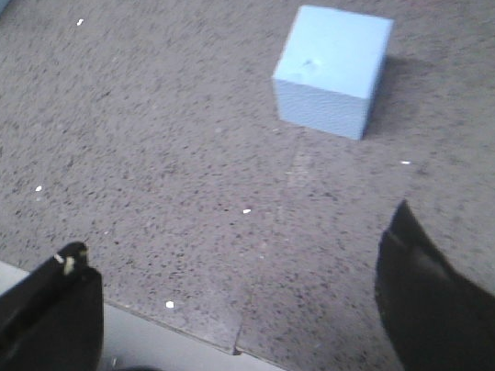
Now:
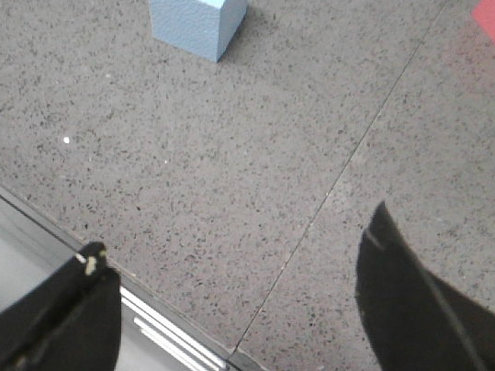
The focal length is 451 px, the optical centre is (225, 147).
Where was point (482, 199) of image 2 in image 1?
[448, 128]
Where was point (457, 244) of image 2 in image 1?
[430, 183]
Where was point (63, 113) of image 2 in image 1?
[31, 174]
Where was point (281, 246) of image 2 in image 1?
[256, 238]
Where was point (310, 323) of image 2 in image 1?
[299, 305]
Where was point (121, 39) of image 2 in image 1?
[65, 85]
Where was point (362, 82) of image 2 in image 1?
hidden
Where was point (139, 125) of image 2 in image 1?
[99, 163]
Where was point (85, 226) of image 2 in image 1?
hidden
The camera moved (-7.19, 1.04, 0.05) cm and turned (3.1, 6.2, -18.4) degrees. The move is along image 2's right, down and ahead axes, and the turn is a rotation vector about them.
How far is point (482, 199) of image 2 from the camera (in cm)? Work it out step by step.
Same point in image 1: (448, 128)
Lens distortion: small
Corrected for the turn = (448, 128) rotated by (-3.1, -6.2, 18.4) degrees = (383, 213)
Shift in x = 383 - 482 = -99 px
Pixels from centre = 383 - 225 = 158 px
Depth = (focal length * move right - pixels from centre * move ahead) / shift = (451 * (-7.19) - 158 * 0.05) / (-99) = (-3242.69 - 7.9) / (-99) = -3250.59 / (-99) = 32.8 cm
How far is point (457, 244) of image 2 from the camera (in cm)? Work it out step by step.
Same point in image 1: (430, 183)
Lens distortion: small
Corrected for the turn = (430, 183) rotated by (-3.1, -6.2, 18.4) degrees = (351, 259)
Shift in x = 351 - 457 = -106 px
Pixels from centre = 351 - 225 = 126 px
Depth = (focal length * move right - pixels from centre * move ahead) / shift = (451 * (-7.19) - 126 * 0.05) / (-106) = (-3242.69 - 6.3) / (-106) = -3248.99 / (-106) = 30.7 cm
